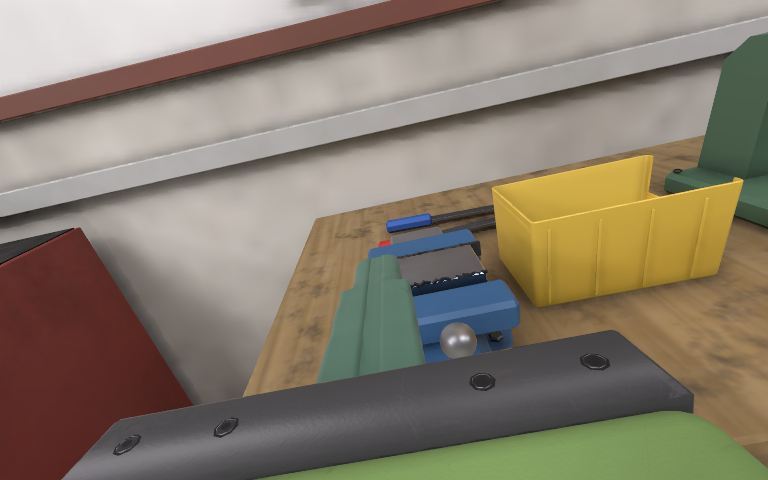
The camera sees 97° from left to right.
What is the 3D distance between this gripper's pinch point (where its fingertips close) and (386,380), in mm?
115

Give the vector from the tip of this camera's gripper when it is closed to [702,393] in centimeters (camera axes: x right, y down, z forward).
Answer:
(28.3, 11.6, 11.8)

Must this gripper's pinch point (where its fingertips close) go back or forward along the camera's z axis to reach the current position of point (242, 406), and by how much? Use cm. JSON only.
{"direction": "back", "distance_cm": 11.3}

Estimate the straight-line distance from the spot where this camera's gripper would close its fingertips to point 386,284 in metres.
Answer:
0.043

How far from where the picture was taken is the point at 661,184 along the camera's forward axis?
2.282 feet

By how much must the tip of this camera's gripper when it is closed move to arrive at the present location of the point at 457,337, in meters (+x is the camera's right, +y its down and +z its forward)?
(0.040, 0.031, -0.007)

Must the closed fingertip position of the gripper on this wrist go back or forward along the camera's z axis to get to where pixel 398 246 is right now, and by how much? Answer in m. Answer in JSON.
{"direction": "forward", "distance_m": 0.217}

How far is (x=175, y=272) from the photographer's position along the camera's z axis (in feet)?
3.549

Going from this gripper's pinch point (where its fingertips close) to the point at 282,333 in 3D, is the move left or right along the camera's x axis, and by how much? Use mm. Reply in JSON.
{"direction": "left", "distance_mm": 151}

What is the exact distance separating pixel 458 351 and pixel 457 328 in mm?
12

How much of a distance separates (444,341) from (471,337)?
0.047 ft

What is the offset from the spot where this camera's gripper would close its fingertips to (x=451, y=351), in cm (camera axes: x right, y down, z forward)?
(3.7, 3.8, -0.6)

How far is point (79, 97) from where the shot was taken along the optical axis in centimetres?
84.0

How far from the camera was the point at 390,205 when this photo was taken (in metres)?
0.932

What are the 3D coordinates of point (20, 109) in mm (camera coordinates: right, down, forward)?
(-899, -323, 846)

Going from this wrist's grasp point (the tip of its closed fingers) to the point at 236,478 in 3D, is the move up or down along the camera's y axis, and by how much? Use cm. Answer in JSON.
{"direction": "down", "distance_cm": 2.0}

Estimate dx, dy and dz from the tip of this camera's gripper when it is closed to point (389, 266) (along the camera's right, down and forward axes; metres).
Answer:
(0.004, -0.008, -0.022)

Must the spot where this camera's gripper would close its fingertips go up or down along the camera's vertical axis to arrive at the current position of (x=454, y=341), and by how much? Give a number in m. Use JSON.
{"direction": "down", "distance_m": 0.033}

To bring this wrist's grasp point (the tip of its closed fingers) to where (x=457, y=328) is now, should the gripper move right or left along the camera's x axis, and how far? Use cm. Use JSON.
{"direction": "right", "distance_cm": 4.0}

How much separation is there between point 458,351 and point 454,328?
0.012 meters
